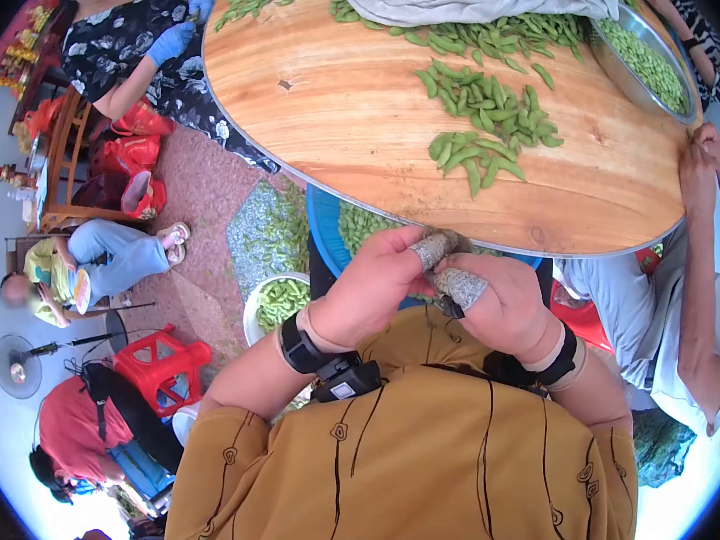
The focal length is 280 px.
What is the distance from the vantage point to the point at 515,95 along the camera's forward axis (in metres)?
0.243

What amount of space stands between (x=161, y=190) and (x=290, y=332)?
5.364 ft

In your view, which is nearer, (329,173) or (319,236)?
(329,173)

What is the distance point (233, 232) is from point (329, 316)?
3.792ft

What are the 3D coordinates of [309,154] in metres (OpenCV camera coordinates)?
(-0.059, -0.137, 0.306)

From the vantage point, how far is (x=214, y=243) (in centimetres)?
124.5

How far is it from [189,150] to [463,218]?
1591mm

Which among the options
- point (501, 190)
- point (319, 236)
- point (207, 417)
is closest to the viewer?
point (207, 417)

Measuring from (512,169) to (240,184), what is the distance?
1231 millimetres

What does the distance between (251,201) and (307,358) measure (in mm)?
1122

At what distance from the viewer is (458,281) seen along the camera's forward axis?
7.24 inches

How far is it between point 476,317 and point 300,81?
34.8cm

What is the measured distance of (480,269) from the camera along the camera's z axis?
7.59 inches

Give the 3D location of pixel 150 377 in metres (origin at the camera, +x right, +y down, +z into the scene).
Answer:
(-0.897, 0.472, 0.872)

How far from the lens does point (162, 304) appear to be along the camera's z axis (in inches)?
54.14

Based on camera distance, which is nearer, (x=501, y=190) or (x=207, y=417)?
(x=207, y=417)

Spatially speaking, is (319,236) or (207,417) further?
(319,236)

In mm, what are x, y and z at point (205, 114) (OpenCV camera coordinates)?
(-422, -421, 583)

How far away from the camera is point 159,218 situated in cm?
136.6

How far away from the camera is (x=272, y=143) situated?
317mm

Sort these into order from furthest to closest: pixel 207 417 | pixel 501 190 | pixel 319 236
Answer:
1. pixel 319 236
2. pixel 501 190
3. pixel 207 417

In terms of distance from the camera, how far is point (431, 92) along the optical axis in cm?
26.6

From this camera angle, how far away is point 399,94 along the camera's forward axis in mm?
280
